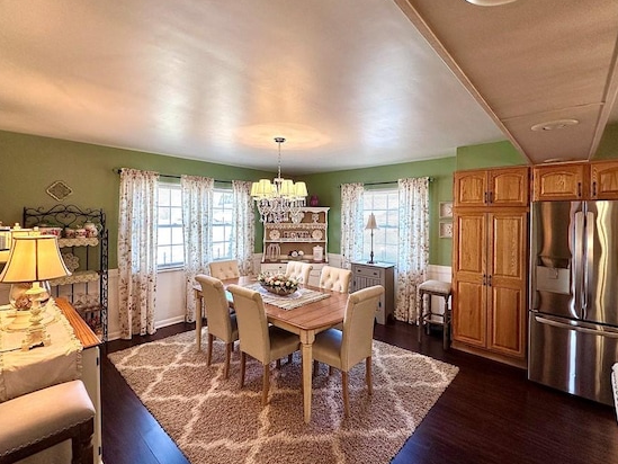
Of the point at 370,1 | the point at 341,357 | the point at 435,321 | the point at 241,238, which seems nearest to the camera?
the point at 370,1

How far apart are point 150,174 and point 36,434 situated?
11.2 ft

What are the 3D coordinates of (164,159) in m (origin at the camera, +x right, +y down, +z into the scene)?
(-2.12, -1.09, 4.58)

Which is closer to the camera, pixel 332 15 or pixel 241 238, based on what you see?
pixel 332 15

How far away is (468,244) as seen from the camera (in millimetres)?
3566

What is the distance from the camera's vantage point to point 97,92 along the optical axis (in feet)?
7.35

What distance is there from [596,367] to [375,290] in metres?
2.07

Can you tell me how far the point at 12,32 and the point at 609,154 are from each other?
14.7ft

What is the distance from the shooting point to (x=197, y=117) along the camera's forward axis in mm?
2765

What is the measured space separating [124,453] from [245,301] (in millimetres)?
1281

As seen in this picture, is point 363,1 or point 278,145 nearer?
point 363,1

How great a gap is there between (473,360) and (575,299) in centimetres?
127

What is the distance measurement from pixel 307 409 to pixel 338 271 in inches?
64.7

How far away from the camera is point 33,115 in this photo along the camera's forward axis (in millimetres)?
2807

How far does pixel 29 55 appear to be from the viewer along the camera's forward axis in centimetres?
174

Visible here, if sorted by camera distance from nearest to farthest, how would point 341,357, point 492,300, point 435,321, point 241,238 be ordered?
point 341,357
point 492,300
point 435,321
point 241,238

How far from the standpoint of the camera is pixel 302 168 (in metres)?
5.70

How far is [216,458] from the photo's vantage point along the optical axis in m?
2.15

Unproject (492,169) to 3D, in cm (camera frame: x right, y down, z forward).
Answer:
(206, -70, 332)

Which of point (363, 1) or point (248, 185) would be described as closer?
point (363, 1)

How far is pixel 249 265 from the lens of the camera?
5.62m

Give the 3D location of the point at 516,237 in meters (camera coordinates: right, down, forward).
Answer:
(2.24, 0.05, 3.22)

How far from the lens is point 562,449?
217 cm
